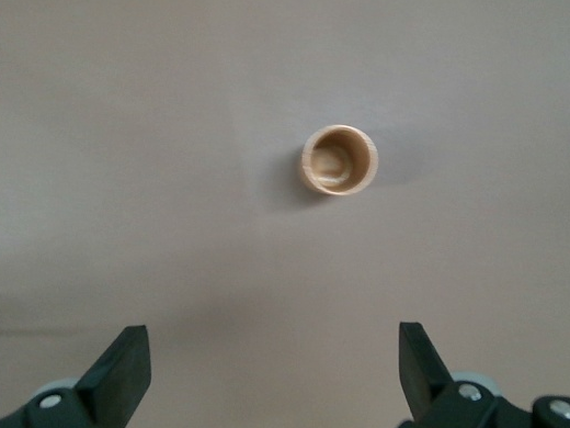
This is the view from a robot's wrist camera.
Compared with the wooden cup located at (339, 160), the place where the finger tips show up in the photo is lower.
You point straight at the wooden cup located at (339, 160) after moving 6.5 centimetres to the right and 3.1 centimetres up.
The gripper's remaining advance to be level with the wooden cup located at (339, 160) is 43.3 centimetres.
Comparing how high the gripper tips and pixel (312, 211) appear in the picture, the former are lower.
